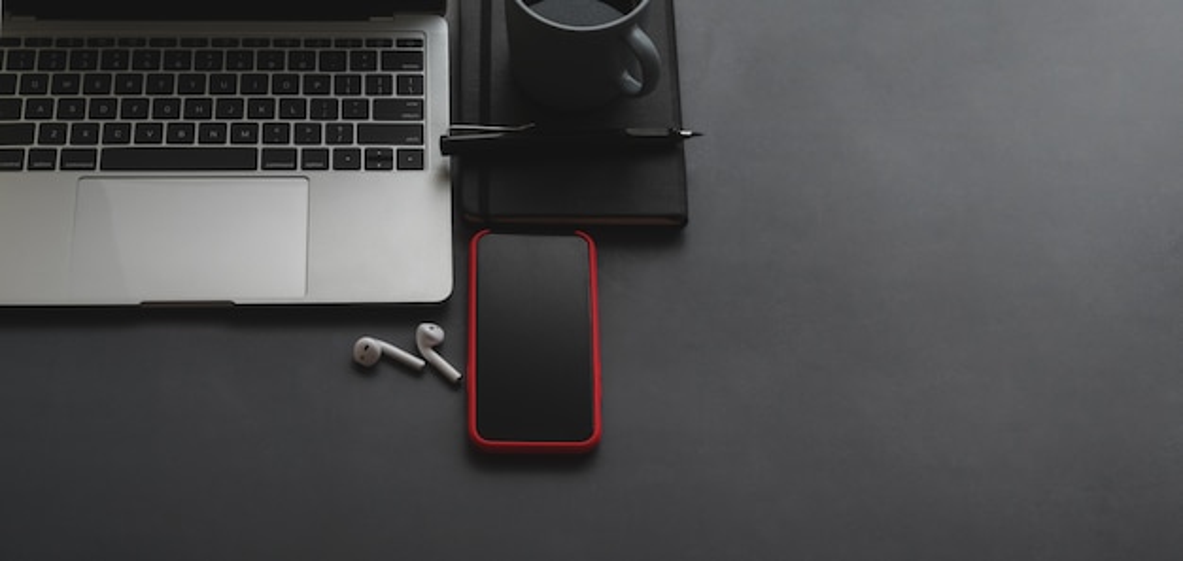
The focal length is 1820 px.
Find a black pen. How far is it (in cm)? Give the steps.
Location: (562, 140)
Edge pixels: (441, 144), (700, 135)
Size in pixels = √((700 - 441)² + (144 - 135)²) = 259 px
Actual size ≈ 15.1 cm
Distance from the camera = focal length · actual size / size in pixels = 1820 · 15.1 / 259 = 106.1 cm
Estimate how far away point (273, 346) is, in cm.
102.7
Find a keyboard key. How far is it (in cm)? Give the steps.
Location: (180, 159)
Edge pixels: (101, 161), (257, 157)
Size in pixels = √((257 - 101)² + (161 - 157)²) = 156 px
Actual size ≈ 9.0 cm
Distance from the camera = focal length · actual size / size in pixels = 1820 · 9.0 / 156 = 105.0 cm
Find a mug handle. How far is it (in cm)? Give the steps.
Location: (645, 61)
Edge pixels: (639, 27), (639, 95)
Size in pixels = 95 - 27 = 68 px
Actual size ≈ 3.8 cm
Distance from the camera = focal length · actual size / size in pixels = 1820 · 3.8 / 68 = 101.7 cm
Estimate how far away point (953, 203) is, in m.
1.10
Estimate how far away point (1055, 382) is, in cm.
105.9
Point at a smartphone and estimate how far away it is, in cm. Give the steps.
Location: (533, 342)
Edge pixels: (530, 233), (537, 452)
Size in pixels = √((537 - 530)² + (452 - 233)²) = 219 px
Actual size ≈ 12.4 cm
Distance from the camera = focal length · actual size / size in pixels = 1820 · 12.4 / 219 = 103.1 cm
